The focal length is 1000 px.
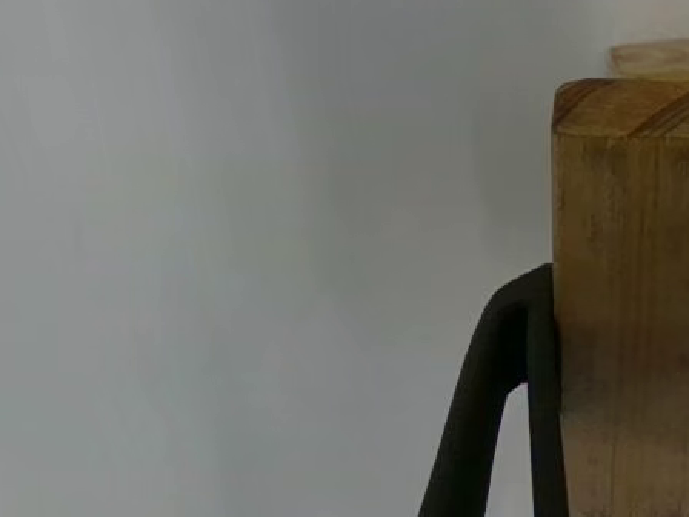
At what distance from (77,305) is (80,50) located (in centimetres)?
6.3

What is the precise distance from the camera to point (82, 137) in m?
0.259

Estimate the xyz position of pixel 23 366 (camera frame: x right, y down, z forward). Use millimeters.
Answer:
(-79, 29, 280)

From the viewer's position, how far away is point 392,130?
0.245 meters

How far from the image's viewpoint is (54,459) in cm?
28.6

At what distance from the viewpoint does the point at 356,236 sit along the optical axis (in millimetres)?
254

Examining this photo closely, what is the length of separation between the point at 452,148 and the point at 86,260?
0.096m

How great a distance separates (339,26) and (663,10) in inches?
2.96

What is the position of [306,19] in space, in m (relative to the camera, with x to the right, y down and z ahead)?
(-0.007, -0.054, 0.241)

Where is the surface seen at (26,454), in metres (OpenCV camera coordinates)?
(-0.081, 0.053, 0.287)

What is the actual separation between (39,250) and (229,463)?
2.83 inches

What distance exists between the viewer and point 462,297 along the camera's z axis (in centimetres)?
25.4

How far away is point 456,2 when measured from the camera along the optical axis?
0.766 feet

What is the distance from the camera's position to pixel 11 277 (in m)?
0.273

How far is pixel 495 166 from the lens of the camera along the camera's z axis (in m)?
0.243

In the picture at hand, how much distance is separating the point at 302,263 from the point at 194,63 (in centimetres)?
5.3

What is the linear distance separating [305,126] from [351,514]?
0.349ft

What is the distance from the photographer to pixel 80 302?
0.892ft
